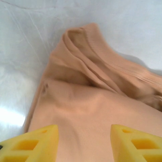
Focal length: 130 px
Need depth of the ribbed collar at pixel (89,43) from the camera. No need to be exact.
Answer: 12 centimeters
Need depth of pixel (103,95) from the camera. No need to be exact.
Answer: 13 centimeters
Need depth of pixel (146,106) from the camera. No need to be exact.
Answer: 14 centimeters
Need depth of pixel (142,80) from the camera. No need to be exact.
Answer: 15 centimeters
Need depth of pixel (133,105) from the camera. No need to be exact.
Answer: 14 centimeters
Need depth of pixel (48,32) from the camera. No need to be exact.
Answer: 11 centimeters
